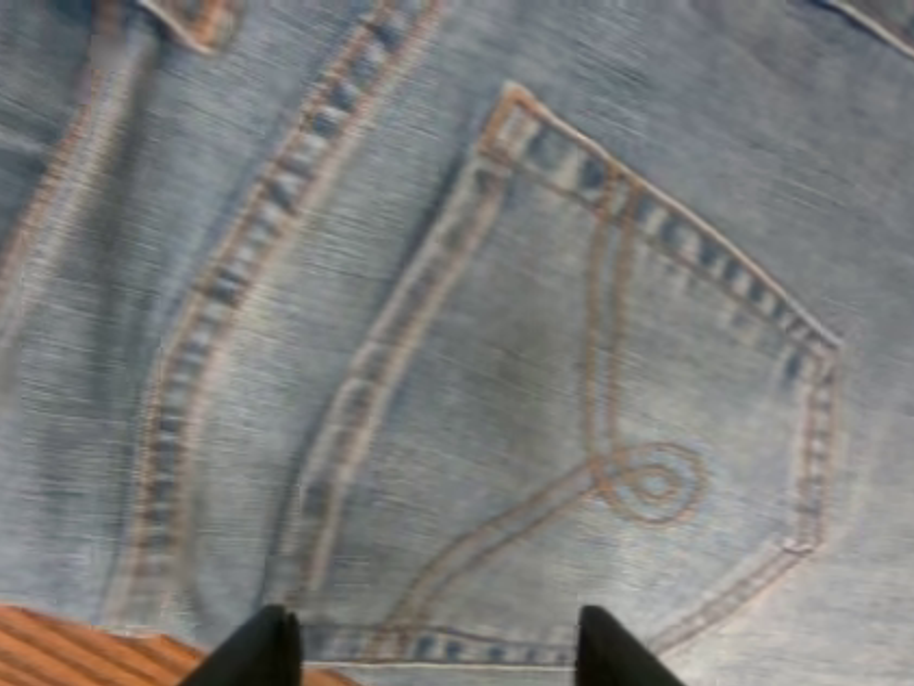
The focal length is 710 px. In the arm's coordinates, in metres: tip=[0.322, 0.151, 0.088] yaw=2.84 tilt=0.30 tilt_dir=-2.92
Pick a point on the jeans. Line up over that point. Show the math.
Jeans: at (422, 318)
Where the gripper would land: (340, 408)
Offset right in the picture ≈ 0.022 m
Offset up in the picture ≈ 0.024 m
Picture right, in the arm's axes = (cos(yaw), sin(yaw)) = (cos(2.84), sin(2.84)) = (-0.955, 0.297)
Picture up, in the arm's axes = (-sin(yaw), cos(yaw)) = (-0.297, -0.955)
Move = offset right · picture right + offset up · picture up = 0.022 · (-0.955, 0.297) + 0.024 · (-0.297, -0.955) = (-0.028, -0.016) m
Goal = tip + move = (0.322, 0.151) + (-0.028, -0.016) = (0.294, 0.135) m
Length of the move = √((-0.028)² + (-0.016)²) = 0.032 m
Lined up before moving (within 0.02 m)? 0.032 ≥ 0.02, so no
